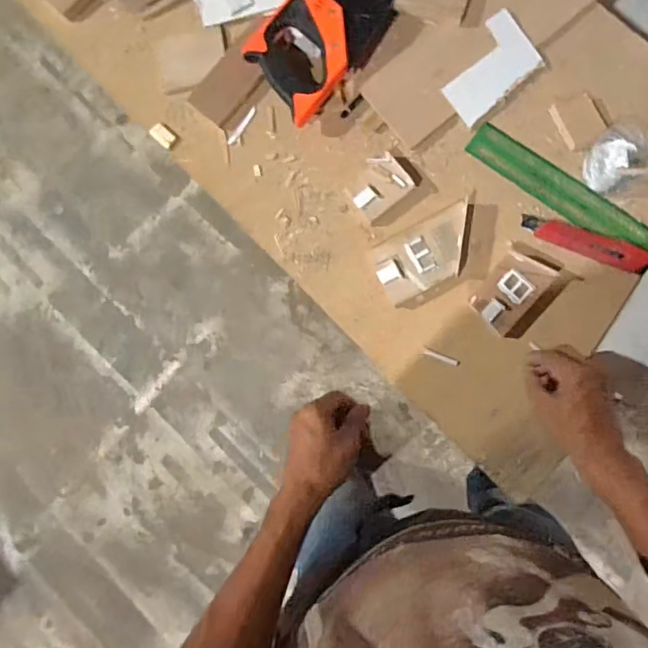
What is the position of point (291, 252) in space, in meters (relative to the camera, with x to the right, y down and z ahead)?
(-0.036, -0.091, 0.646)

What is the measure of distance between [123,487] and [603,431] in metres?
1.380

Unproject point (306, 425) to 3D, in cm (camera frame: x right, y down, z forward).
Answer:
(-1.3, 10.0, 52.5)

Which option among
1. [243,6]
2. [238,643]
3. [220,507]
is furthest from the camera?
[220,507]

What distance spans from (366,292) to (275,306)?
87.0 cm

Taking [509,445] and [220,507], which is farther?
[220,507]

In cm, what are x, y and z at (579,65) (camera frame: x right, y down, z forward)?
(32.6, -33.2, 59.8)

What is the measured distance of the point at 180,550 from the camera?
58.25 inches

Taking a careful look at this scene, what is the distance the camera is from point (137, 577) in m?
1.511

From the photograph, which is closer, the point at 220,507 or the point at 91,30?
the point at 91,30

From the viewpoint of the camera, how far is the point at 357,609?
0.366 meters

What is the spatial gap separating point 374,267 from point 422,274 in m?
0.061

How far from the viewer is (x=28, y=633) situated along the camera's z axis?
150.5cm

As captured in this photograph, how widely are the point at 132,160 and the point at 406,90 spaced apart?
1.157 metres

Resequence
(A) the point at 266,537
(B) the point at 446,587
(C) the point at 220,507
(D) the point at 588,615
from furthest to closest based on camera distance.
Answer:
1. (C) the point at 220,507
2. (A) the point at 266,537
3. (B) the point at 446,587
4. (D) the point at 588,615

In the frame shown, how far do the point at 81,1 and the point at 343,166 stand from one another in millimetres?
400

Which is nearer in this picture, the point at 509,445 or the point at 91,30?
the point at 509,445

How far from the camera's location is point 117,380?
5.051 ft

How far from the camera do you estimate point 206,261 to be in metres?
1.511

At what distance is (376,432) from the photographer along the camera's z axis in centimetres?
138.0

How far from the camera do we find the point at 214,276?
1.506m

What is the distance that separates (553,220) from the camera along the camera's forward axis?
1.925ft

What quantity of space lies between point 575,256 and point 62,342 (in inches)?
55.63
